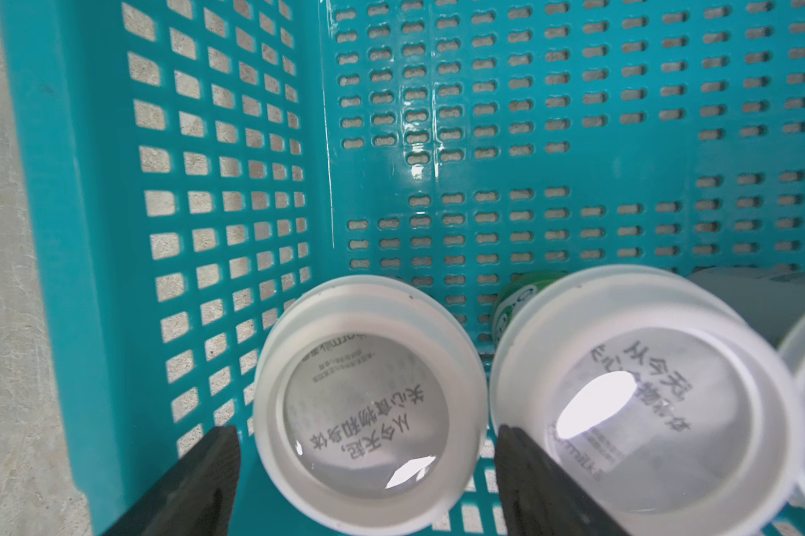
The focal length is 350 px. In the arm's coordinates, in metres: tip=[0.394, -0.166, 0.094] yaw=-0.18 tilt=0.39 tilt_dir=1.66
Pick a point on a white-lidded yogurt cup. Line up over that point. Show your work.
White-lidded yogurt cup: pixel (369, 409)
Spot straight below the gripper: (373, 410)
Gap right in the image ≈ -0.002 m
Gap up in the image ≈ 0.000 m
Image right, in the arm's axes = (cos(yaw), sin(yaw)) = (cos(-0.18), sin(-0.18)) = (0.984, -0.179)
Image up, in the arm's axes = (-sin(yaw), cos(yaw)) = (0.179, 0.984)
Move = gap right · image right + gap up · image up = -0.002 · (0.984, -0.179) + 0.000 · (0.179, 0.984) = (-0.002, 0.000) m
Goal = tip + move = (0.394, -0.166) + (-0.002, 0.000) = (0.392, -0.166) m
Length of the move = √((-0.002)² + 0.000²) = 0.002 m
Lined up to begin with (within 0.02 m)? 0.002 < 0.02, so yes
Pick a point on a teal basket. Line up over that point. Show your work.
Teal basket: pixel (450, 100)
Spot straight below the gripper: (373, 410)
Gap right in the image ≈ 0.028 m
Gap up in the image ≈ 0.102 m
Image right, in the arm's axes = (cos(yaw), sin(yaw)) = (cos(-0.18), sin(-0.18)) = (0.984, -0.179)
Image up, in the arm's axes = (-sin(yaw), cos(yaw)) = (0.179, 0.984)
Move = gap right · image right + gap up · image up = 0.028 · (0.984, -0.179) + 0.102 · (0.179, 0.984) = (0.046, 0.095) m
Goal = tip + move = (0.394, -0.166) + (0.046, 0.095) = (0.440, -0.071) m
Length of the move = √(0.046² + 0.095²) = 0.106 m
Lined up to begin with (within 0.02 m)? 0.106 ≥ 0.02, so no
